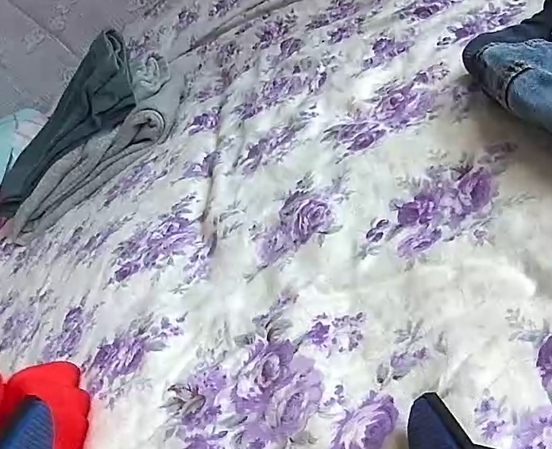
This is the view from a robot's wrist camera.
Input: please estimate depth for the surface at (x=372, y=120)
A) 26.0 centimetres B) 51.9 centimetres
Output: A)
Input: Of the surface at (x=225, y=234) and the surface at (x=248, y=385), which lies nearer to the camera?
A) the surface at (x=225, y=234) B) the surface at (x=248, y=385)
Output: B)
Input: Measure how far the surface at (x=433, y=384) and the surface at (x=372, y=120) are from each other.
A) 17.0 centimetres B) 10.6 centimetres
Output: A)
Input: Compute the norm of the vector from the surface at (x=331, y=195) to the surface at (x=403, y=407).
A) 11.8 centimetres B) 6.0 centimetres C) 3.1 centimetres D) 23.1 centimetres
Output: A)
